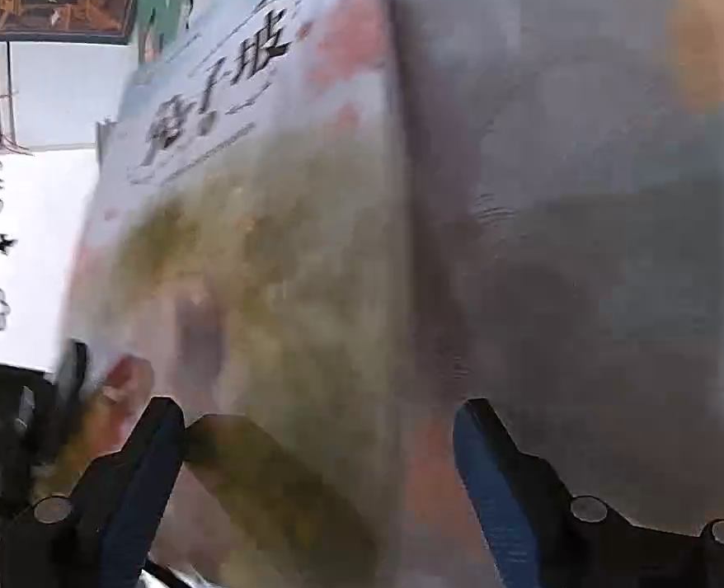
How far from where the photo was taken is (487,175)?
0.121m

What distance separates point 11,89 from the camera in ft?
1.874

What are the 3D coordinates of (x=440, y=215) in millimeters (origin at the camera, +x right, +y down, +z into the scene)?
(22, -21, 137)

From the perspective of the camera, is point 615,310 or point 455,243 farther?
point 455,243

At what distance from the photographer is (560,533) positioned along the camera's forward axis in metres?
0.070

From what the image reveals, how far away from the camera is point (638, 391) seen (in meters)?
0.094

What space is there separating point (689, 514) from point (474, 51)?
0.391ft

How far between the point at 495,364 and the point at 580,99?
0.068 m

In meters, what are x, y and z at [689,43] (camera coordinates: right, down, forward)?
(0.063, -0.046, 0.073)

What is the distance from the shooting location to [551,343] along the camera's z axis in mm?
112

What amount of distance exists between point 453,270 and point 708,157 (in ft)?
0.244

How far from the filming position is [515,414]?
122 millimetres

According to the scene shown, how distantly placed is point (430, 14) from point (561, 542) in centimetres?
13.1

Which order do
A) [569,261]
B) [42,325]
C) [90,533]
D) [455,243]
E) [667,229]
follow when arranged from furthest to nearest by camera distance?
[42,325]
[455,243]
[569,261]
[667,229]
[90,533]

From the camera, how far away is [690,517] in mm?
82

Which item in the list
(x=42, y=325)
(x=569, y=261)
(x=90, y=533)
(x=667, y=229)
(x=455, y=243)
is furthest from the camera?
(x=42, y=325)

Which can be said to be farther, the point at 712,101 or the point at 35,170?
the point at 35,170

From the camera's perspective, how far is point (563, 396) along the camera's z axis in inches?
4.33

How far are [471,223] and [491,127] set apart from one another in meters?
0.025

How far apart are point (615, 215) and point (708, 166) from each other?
0.077 ft

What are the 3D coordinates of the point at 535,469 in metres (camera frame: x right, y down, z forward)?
(0.032, 0.032, 0.086)

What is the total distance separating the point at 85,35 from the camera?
510mm
